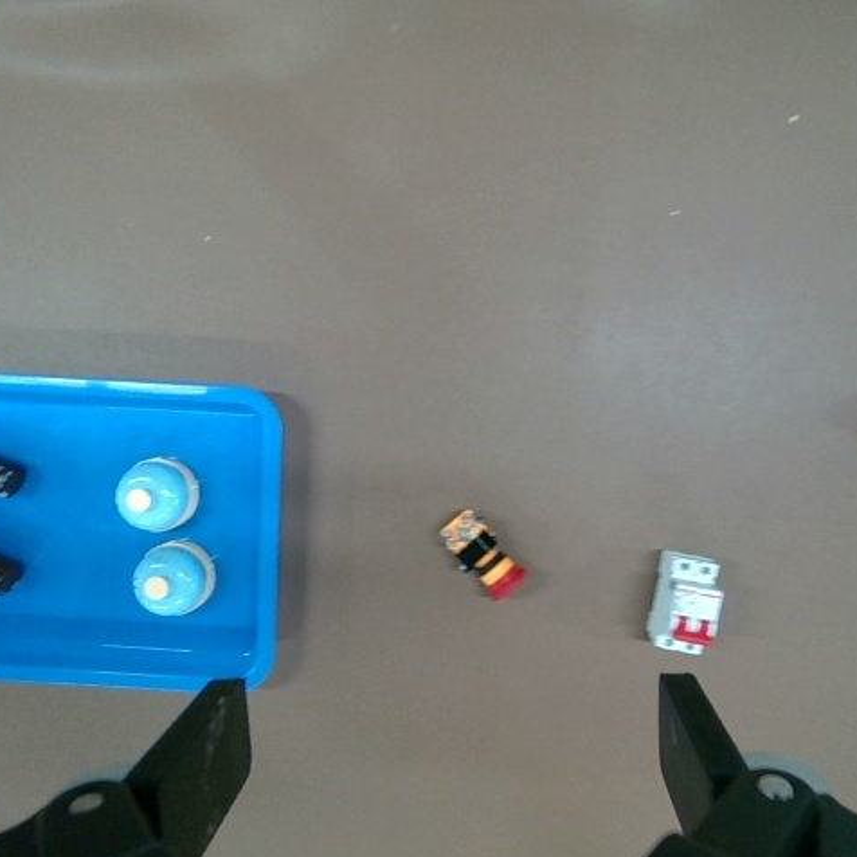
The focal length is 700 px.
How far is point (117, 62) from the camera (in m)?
0.60
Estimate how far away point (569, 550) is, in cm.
61.1
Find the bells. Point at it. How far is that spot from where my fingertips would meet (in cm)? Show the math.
Where the fingertips would meet: pixel (453, 688), depth ≈ 16.4 cm
Bells: pixel (159, 496), depth ≈ 58.0 cm
Ahead = object depth − fingertip depth = 58.0 − 16.4 = 41.6 cm
Right of the fingertips ≈ -27.4 cm
Down from the fingertips ≈ -0.9 cm
Straight-line distance = √(ahead² + right² + down²) = √(41.6² + (-27.4)² + (-0.9)²) = 49.8 cm
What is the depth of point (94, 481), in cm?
61.6
